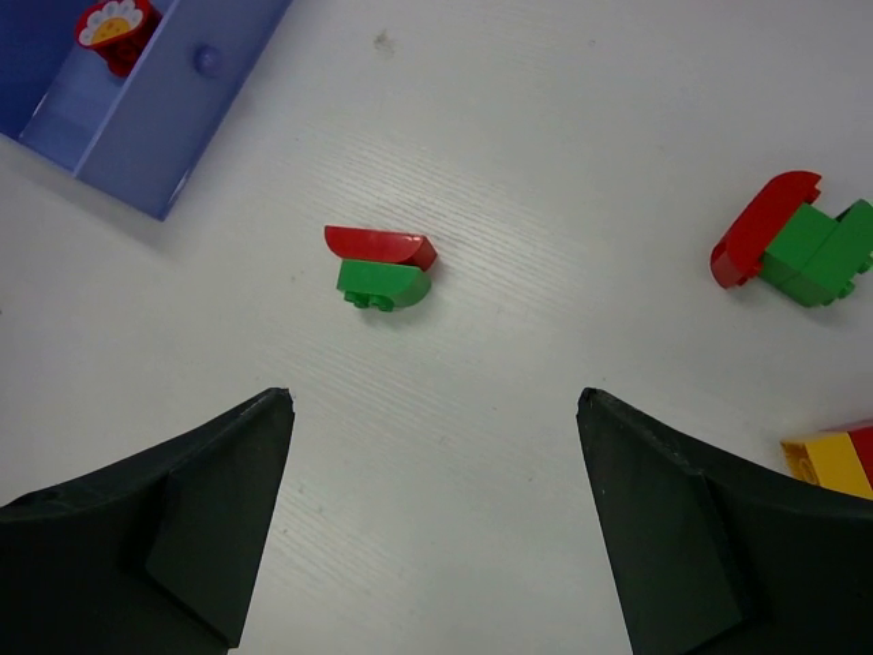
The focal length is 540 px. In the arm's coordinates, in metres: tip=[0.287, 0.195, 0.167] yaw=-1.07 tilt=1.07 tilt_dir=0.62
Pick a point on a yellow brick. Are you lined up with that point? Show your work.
Yellow brick: pixel (823, 460)
Where the gripper would land if lowered straight down: (497, 420)
Offset right in the image ~ 0.150 m
Offset up in the image ~ -0.021 m
Image right, in the arm's axes = (cos(yaw), sin(yaw)) = (cos(-1.07), sin(-1.07)) = (0.480, -0.877)
Image up, in the arm's axes = (-sin(yaw), cos(yaw)) = (0.877, 0.480)
Move = offset right * image right + offset up * image up = 0.150 * (0.480, -0.877) + (-0.021) * (0.877, 0.480) = (0.054, -0.142) m
Goal = tip + move = (0.287, 0.195) + (0.054, -0.142) = (0.341, 0.053) m
Length of the move = sqrt(0.054**2 + (-0.142)**2) = 0.152 m
Lined up (within 0.02 m)? 0.152 >= 0.02, so no
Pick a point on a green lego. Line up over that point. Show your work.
Green lego: pixel (386, 287)
Where the gripper would land if lowered straight down: (497, 420)
Offset right in the image ~ -0.057 m
Offset up in the image ~ 0.073 m
Image right, in the arm's axes = (cos(yaw), sin(yaw)) = (cos(-1.07), sin(-1.07)) = (0.480, -0.877)
Image up, in the arm's axes = (-sin(yaw), cos(yaw)) = (0.877, 0.480)
Move = offset right * image right + offset up * image up = -0.057 * (0.480, -0.877) + 0.073 * (0.877, 0.480) = (0.037, 0.085) m
Goal = tip + move = (0.287, 0.195) + (0.037, 0.085) = (0.324, 0.280) m
Length of the move = sqrt(0.037**2 + 0.085**2) = 0.093 m
Lined up already (within 0.02 m)? 0.093 >= 0.02, so no
